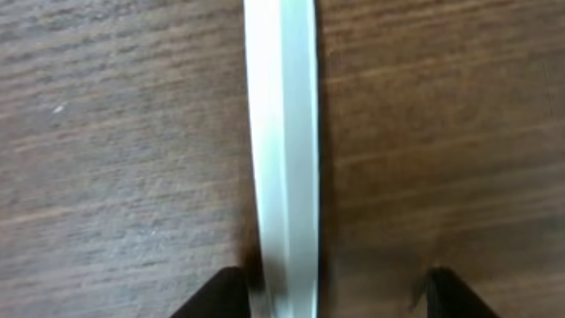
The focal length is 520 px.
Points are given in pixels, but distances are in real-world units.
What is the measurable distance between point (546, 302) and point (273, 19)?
0.253 feet

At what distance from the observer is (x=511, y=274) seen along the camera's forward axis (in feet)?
0.320

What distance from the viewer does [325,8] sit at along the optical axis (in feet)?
0.258

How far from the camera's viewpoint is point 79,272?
108 millimetres

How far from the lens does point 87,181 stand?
0.321 ft

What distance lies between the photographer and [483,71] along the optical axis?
8.0 centimetres

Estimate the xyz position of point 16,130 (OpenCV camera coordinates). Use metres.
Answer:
(-0.046, -0.005, 0.094)

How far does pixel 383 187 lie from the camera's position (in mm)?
92

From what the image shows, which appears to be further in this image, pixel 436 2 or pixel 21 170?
pixel 21 170

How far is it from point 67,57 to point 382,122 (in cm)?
5.3

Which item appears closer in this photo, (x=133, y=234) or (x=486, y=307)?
(x=486, y=307)

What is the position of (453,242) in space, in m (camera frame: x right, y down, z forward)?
(0.032, 0.016, 0.096)

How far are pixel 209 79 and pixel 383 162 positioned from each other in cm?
3.3

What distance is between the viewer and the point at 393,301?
103 millimetres

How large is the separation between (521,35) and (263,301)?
0.229ft

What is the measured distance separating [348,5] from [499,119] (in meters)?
0.032

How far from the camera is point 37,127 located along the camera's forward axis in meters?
0.094

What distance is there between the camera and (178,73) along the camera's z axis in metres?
0.086

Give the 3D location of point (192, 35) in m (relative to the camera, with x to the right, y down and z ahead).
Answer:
(-0.014, -0.020, 0.083)

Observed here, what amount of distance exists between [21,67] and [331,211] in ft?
0.191
